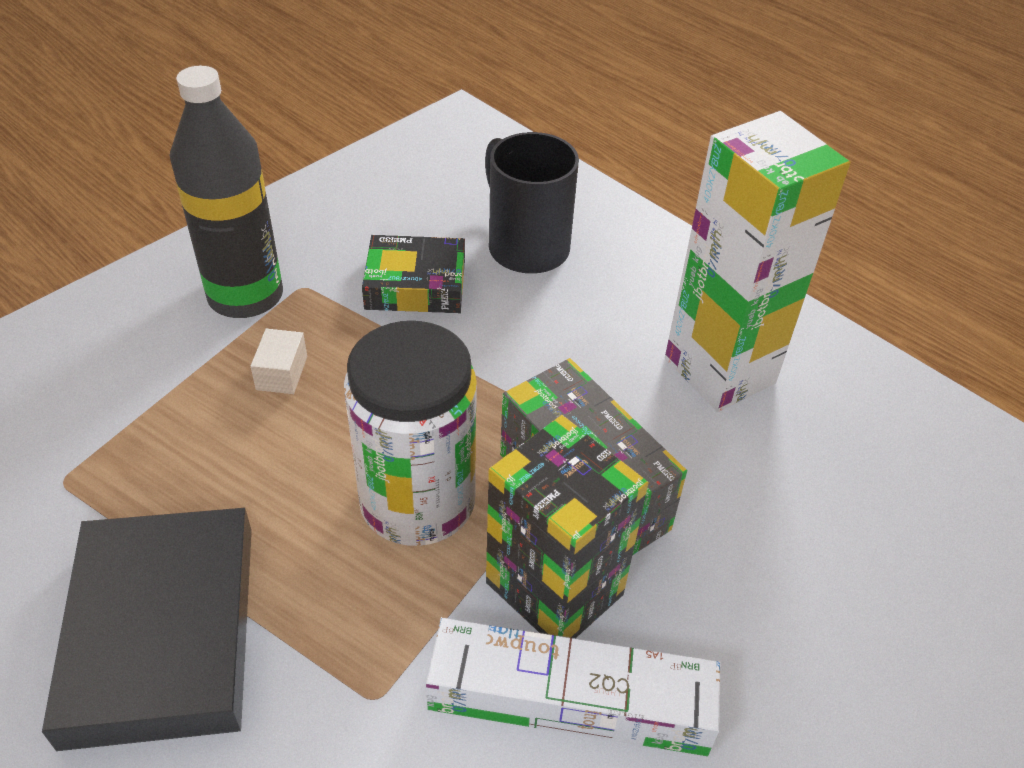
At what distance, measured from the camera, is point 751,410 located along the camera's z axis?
83.2 centimetres

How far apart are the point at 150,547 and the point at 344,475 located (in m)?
0.151

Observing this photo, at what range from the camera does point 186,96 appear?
2.444 feet

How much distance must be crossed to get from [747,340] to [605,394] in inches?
4.95

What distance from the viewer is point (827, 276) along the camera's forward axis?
2062mm

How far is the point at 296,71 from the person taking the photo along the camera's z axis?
2.520 metres

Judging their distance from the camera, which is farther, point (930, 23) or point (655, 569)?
point (930, 23)

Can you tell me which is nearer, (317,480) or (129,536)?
(129,536)

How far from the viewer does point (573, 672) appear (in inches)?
24.72

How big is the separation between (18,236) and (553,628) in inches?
70.88

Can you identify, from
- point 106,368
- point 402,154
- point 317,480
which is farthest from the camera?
point 402,154

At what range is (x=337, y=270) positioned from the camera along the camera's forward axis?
0.931 metres

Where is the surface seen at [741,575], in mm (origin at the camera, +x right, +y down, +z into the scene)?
(165, 138, 725)

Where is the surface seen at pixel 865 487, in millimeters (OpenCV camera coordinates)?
(274, 80, 782)

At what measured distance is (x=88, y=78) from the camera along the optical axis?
2467 mm

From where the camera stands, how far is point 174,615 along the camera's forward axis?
0.654 m

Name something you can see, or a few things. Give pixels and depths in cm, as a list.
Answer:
- bottle (224,201): 79.2 cm

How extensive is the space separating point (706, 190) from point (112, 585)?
49.3 cm
